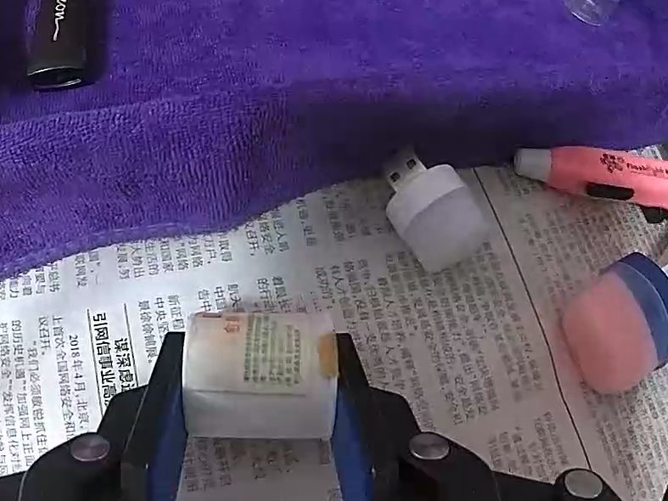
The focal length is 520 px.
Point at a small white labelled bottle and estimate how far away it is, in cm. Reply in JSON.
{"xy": [256, 371], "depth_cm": 10.1}
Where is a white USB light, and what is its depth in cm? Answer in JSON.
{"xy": [433, 206], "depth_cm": 12.9}
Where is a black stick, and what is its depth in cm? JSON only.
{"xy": [64, 14], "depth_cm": 16.3}
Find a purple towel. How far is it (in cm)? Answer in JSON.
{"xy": [265, 34], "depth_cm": 17.5}
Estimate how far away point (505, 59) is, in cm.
17.9
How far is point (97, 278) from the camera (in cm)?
13.5
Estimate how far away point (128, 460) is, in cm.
7.6
